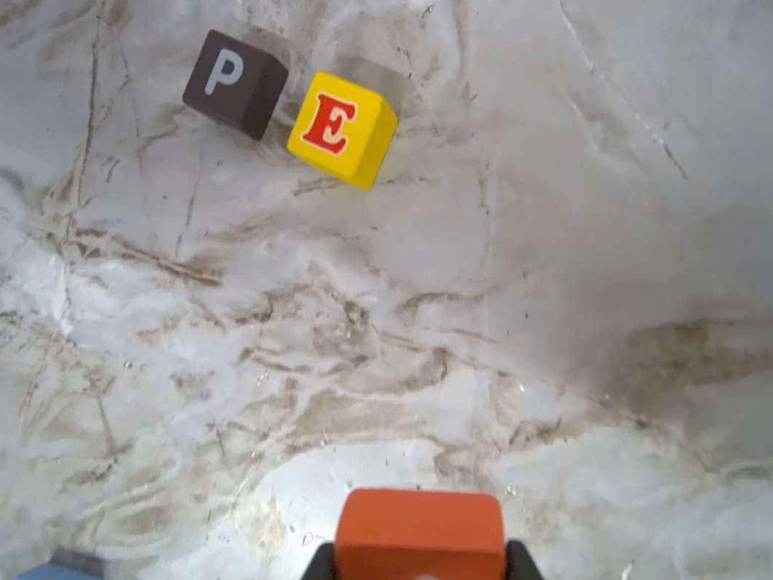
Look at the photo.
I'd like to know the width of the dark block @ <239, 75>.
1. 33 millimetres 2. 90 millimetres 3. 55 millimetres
1.
